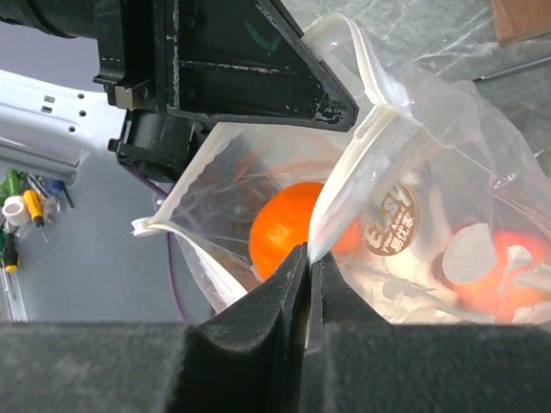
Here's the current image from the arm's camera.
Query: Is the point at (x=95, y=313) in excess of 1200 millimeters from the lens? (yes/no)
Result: no
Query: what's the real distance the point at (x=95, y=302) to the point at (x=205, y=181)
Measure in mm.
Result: about 512 millimeters
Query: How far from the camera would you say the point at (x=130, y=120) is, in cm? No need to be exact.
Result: about 44 centimeters
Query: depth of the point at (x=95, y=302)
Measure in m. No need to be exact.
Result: about 0.66 meters
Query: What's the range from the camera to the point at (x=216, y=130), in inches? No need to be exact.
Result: about 9 inches
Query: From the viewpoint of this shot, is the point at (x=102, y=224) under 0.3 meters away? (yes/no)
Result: no
